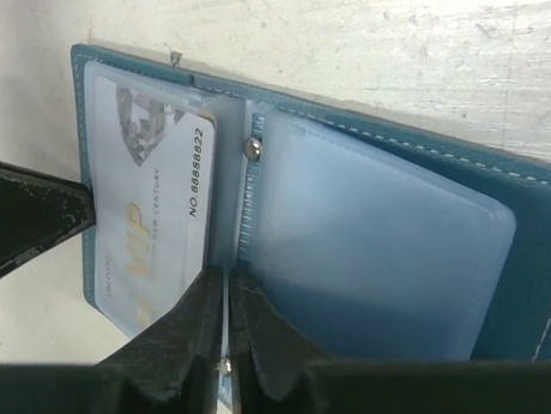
The Euclidean distance from the gripper fingertips to the pale credit card is five centimetres.
